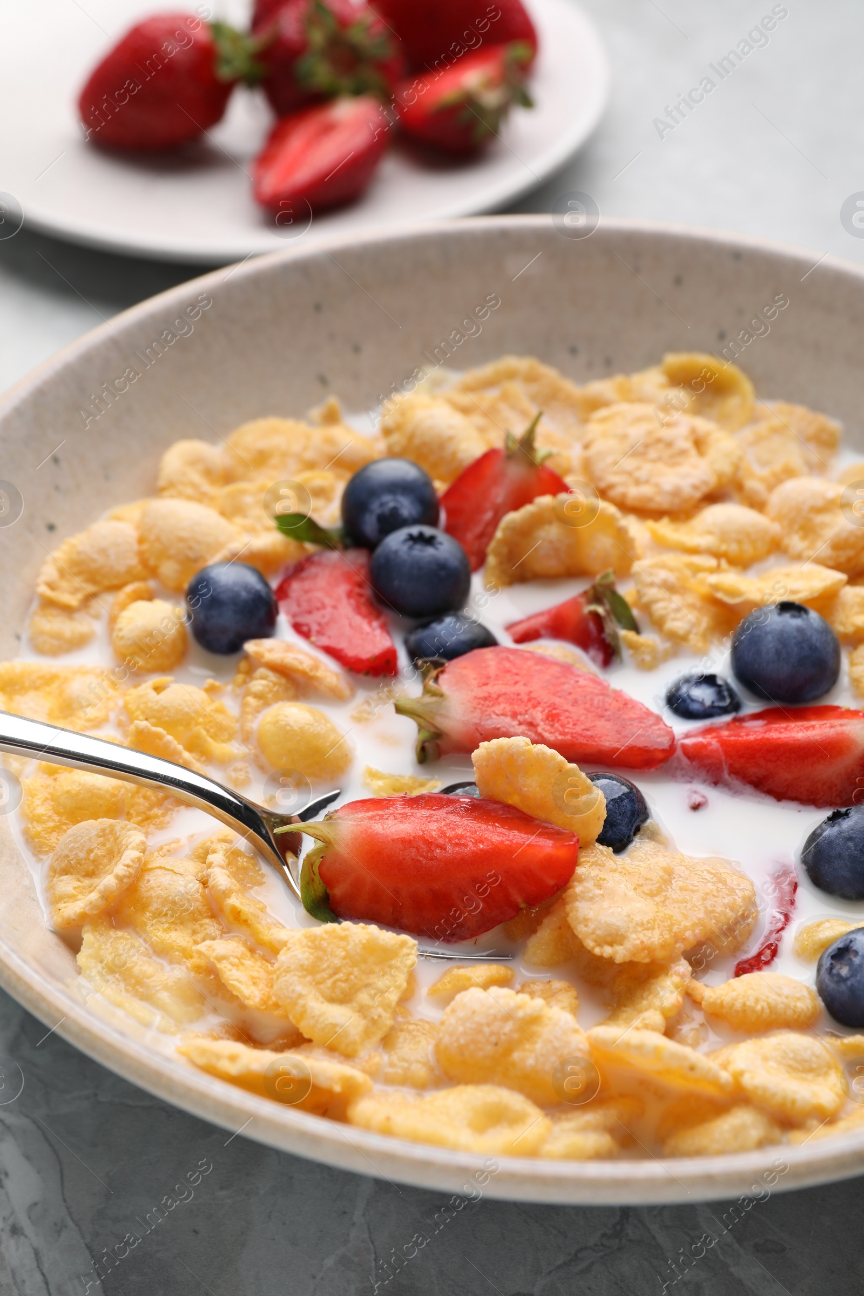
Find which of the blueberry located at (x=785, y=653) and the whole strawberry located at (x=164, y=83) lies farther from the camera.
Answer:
The whole strawberry
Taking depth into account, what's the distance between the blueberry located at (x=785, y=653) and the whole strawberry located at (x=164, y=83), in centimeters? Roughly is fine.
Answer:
20 cm
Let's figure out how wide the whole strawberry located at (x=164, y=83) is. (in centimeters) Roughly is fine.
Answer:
3 cm
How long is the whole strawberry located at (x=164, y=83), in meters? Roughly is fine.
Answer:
0.04 m
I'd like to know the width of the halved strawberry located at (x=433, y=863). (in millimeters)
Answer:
19 mm
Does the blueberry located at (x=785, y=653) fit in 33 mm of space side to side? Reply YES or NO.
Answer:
YES
